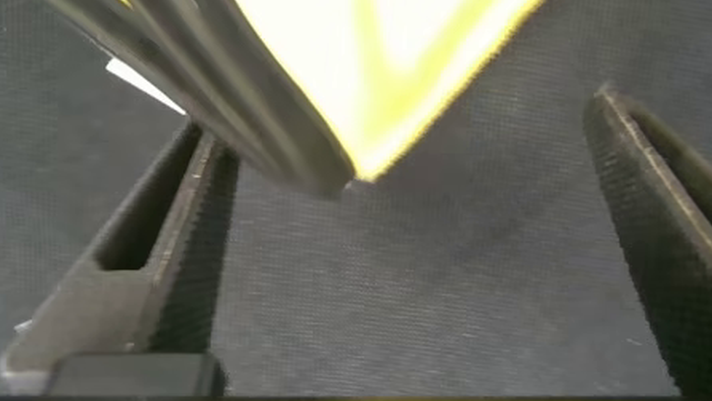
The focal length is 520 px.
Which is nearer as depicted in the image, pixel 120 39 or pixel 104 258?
pixel 104 258

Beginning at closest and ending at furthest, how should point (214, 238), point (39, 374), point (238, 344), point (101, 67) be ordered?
point (39, 374) → point (214, 238) → point (101, 67) → point (238, 344)

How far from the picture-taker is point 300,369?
18.6 cm

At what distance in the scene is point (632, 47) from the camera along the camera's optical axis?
0.547ft

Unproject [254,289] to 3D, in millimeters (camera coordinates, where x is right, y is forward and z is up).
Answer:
(-35, 180, -31)

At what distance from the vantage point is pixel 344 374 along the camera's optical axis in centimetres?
18.7

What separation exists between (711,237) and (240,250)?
135 mm

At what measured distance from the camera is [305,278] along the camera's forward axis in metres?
0.180

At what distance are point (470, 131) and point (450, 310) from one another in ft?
0.206

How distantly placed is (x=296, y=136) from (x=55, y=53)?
102 mm

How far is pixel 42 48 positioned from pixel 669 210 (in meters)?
0.178

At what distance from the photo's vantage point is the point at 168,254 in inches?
3.32

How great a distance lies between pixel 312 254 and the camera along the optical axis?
17.8cm

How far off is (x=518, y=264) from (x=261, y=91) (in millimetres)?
115

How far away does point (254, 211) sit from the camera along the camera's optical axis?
0.573 ft

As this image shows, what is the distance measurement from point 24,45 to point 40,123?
0.025 meters

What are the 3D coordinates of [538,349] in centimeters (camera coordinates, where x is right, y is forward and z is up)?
(6.5, 18.8, -5.3)

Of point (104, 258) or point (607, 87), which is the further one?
point (607, 87)

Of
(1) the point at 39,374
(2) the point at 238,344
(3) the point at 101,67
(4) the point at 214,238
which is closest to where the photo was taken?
(1) the point at 39,374

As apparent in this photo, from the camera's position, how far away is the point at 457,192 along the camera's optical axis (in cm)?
17.5

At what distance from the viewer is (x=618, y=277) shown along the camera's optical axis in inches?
7.21

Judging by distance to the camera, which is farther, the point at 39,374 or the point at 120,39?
the point at 120,39

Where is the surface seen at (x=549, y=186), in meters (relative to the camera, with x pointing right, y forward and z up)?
(0.066, 0.176, 0.005)
